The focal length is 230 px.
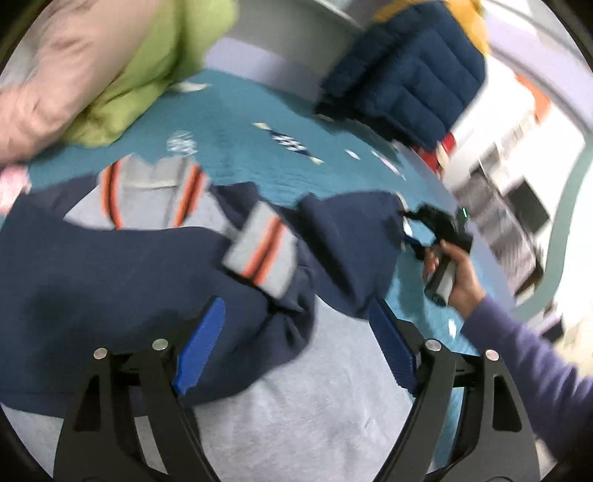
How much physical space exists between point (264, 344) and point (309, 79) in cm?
91.7

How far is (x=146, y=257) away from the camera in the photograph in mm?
159

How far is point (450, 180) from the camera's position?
171.4 cm

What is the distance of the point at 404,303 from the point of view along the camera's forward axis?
30.6 centimetres

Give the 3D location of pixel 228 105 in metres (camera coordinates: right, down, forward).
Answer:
(-0.160, -0.317, 0.451)

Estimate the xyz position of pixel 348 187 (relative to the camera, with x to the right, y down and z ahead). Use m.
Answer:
(0.107, -0.109, 0.456)

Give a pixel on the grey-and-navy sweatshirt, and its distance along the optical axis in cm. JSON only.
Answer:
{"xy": [156, 260], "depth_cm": 16.3}

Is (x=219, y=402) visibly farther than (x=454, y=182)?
No

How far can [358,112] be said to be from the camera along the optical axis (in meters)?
0.587

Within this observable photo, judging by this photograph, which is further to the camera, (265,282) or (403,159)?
(403,159)

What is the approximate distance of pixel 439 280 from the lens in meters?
0.293

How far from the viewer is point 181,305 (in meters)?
0.154

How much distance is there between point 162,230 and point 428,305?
407mm

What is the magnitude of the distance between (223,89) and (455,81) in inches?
30.86

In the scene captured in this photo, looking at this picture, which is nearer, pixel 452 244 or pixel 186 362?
pixel 186 362

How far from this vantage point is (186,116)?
1.104 feet

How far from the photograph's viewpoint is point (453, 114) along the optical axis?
1.989 ft

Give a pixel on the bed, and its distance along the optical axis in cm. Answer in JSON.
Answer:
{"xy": [241, 148], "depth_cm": 34.9}

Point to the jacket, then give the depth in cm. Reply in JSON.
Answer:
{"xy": [111, 282], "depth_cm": 13.1}
